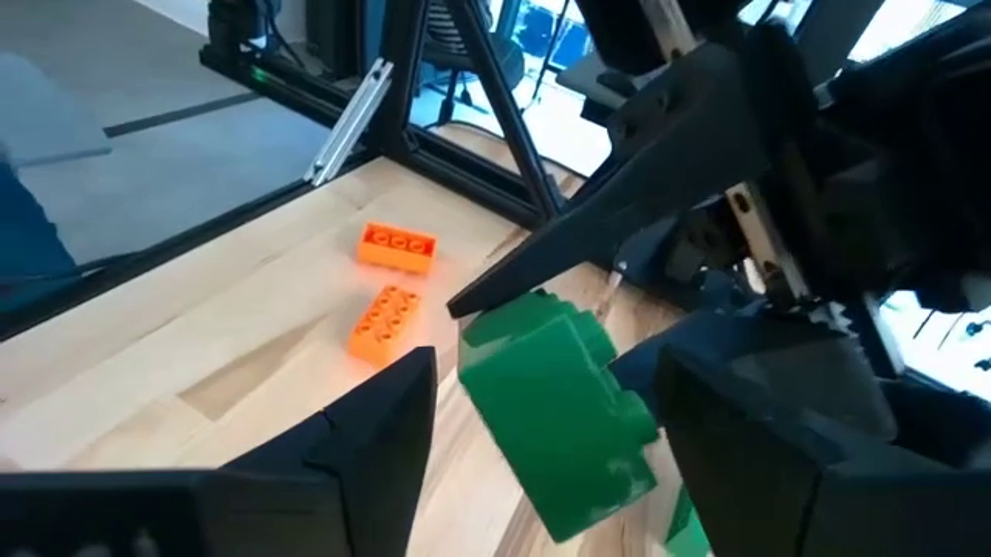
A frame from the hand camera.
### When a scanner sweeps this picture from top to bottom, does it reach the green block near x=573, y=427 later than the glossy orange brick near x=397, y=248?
yes

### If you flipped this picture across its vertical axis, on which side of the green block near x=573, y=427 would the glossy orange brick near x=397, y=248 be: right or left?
right

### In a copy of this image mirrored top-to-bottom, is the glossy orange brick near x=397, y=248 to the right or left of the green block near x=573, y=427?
left

